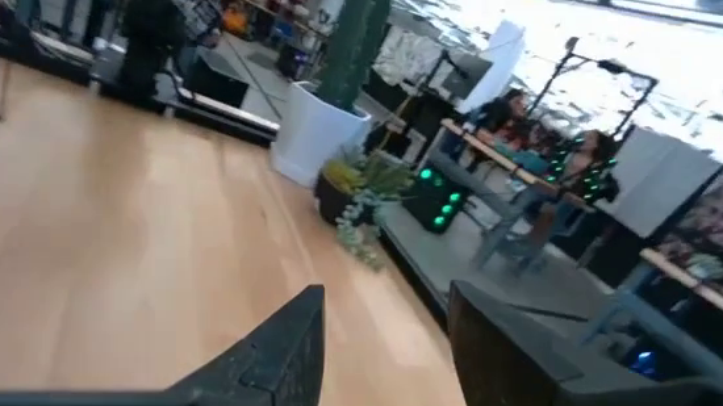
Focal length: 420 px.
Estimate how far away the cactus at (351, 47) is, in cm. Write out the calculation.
Actual span ≈ 7.0 cm
Edges: (330, 40), (375, 55)
Span in pixels = sqrt((375 - 330)^2 + (55 - 40)^2) = 47 px
Distance = focal length * actual span / span in pixels = 420 * 7.0 / 47 = 62.6 cm
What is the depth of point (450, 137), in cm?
332.3
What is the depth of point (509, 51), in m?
3.301
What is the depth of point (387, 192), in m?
0.612
